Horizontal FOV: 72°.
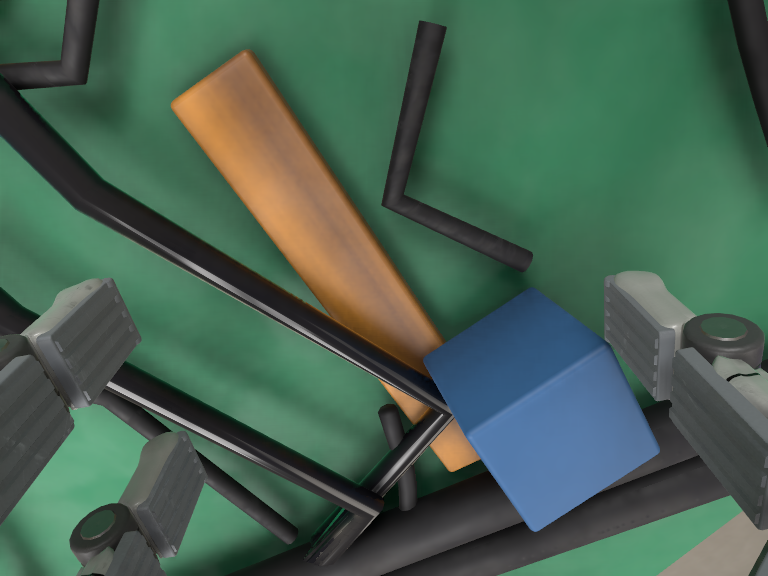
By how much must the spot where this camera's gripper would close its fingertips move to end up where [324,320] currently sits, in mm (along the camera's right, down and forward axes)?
(-19, -6, 27)

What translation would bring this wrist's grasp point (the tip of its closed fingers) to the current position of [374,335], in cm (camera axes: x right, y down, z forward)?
(-0.2, 0.0, 4.3)

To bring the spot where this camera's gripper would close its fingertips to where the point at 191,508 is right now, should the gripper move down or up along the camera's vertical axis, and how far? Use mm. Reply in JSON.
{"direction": "down", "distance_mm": 49}

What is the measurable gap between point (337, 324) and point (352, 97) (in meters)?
0.075

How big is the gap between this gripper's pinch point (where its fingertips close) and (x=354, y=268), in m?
0.040

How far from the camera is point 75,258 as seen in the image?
0.188 metres

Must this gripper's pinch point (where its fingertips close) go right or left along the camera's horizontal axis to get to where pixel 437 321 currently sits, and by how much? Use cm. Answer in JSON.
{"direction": "right", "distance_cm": 2.2}

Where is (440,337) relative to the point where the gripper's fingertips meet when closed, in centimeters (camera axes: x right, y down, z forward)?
(2.3, 0.1, 4.6)

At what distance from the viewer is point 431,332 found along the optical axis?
0.646 ft

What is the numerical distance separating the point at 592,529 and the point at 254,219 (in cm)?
18.8

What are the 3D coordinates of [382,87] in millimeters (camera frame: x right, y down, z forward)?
(0, -63, 165)

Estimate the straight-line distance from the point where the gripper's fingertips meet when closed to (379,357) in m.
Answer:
0.035

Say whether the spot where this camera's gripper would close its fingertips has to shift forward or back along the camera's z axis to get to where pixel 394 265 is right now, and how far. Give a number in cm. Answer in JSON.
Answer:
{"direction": "forward", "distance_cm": 3.5}

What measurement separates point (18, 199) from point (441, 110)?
14.4cm

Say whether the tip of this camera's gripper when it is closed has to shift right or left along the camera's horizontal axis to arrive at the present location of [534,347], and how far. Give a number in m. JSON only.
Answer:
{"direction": "right", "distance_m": 0.049}

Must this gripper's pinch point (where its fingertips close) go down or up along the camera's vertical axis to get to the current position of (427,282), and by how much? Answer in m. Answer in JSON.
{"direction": "up", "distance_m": 0.019}

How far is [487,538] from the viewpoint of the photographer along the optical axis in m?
0.234

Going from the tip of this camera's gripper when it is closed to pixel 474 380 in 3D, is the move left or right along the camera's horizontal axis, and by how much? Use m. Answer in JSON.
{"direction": "right", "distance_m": 0.031}

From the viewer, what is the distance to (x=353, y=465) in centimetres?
23.6

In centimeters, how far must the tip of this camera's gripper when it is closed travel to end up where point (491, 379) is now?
4.0
